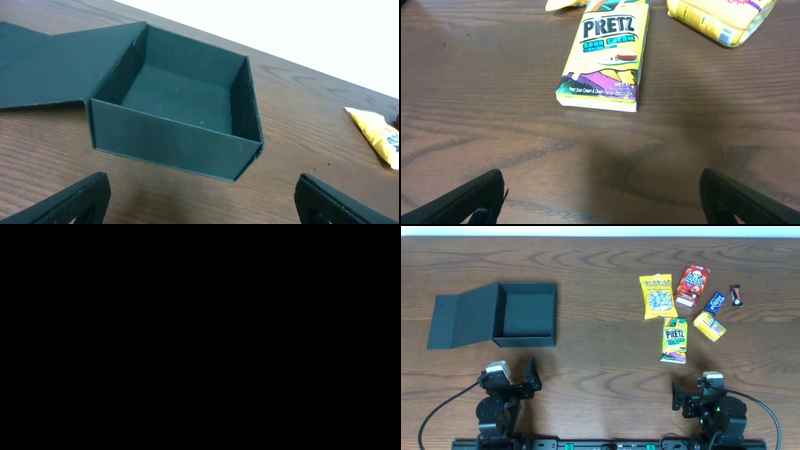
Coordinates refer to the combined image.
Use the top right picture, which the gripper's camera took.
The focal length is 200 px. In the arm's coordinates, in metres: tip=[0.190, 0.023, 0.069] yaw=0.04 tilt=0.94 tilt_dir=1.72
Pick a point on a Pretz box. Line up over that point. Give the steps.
Pretz box: pixel (603, 53)
Where the gripper would land: (613, 201)
Offset right in the picture ≈ -0.003 m
Offset up in the picture ≈ 0.132 m
Picture right, in the arm's axes = (cos(yaw), sin(yaw)) = (cos(0.04), sin(0.04)) = (0.999, 0.040)
Picture up, in the arm's axes = (-sin(yaw), cos(yaw)) = (-0.040, 0.999)
Move = offset right · picture right + offset up · picture up = -0.003 · (0.999, 0.040) + 0.132 · (-0.040, 0.999) = (-0.008, 0.132) m
Goal = tip + move = (0.190, 0.023) + (-0.008, 0.132) = (0.182, 0.155) m
Length of the move = √((-0.008)² + 0.132²) = 0.132 m
Lined up to begin with (within 0.02 m)? 0.132 ≥ 0.02, so no
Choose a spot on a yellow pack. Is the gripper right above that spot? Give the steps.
Yellow pack: pixel (722, 18)
Where the gripper would land: (613, 201)
Offset right in the picture ≈ 0.115 m
Offset up in the picture ≈ 0.161 m
Picture right, in the arm's axes = (cos(yaw), sin(yaw)) = (cos(0.04), sin(0.04)) = (0.999, 0.040)
Picture up, in the arm's axes = (-sin(yaw), cos(yaw)) = (-0.040, 0.999)
Move = offset right · picture right + offset up · picture up = 0.115 · (0.999, 0.040) + 0.161 · (-0.040, 0.999) = (0.108, 0.165) m
Goal = tip + move = (0.190, 0.023) + (0.108, 0.165) = (0.298, 0.188) m
Length of the move = √(0.108² + 0.165²) = 0.197 m
Lined up (within 0.02 m)? 0.197 ≥ 0.02, so no
